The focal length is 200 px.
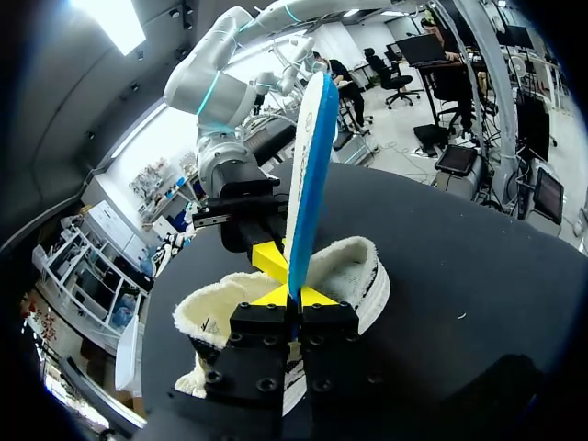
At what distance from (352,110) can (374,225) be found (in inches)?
104.30

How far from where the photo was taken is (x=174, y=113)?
3365 millimetres

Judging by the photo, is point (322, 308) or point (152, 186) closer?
point (322, 308)

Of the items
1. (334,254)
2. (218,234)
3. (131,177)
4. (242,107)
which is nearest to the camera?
(334,254)

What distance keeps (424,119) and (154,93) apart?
498.5 cm

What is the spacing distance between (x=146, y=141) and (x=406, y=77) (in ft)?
17.812

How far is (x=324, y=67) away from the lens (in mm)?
1275

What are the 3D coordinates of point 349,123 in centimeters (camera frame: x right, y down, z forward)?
(73.2, -126.2, 237.0)

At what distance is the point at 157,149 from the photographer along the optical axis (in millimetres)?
3498

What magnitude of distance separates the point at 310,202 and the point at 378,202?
20.7cm

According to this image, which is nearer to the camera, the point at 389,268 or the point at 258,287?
the point at 258,287

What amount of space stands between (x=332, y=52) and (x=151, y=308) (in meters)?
5.772

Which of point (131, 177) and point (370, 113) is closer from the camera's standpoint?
point (370, 113)

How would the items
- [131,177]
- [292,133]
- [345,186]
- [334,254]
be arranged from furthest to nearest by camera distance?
[131,177] > [292,133] > [345,186] > [334,254]

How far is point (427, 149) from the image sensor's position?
4.774ft

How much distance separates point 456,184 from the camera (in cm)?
70.0

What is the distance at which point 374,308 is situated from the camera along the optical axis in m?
0.147

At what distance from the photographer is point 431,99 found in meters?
1.114

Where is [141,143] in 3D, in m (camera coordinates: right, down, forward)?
(-3.615, -1.696, 3.257)

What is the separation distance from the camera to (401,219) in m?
0.215

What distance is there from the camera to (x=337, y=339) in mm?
67

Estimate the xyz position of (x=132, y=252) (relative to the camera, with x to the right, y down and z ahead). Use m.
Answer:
(-3.605, 0.802, 3.110)

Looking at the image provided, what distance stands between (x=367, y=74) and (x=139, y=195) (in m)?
6.679
